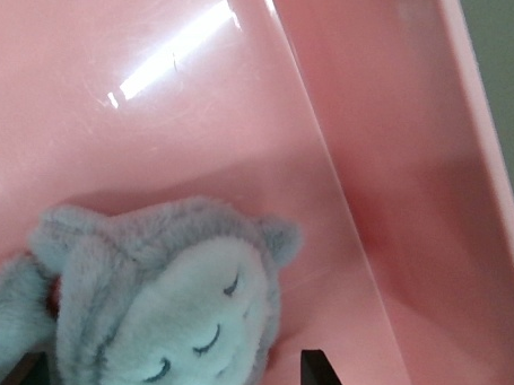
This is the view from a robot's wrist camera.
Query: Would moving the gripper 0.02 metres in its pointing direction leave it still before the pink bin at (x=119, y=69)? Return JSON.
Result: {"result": true}
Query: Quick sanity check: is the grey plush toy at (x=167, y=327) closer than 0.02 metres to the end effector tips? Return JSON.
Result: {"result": false}
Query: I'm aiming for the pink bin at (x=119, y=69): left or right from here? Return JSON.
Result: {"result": "left"}
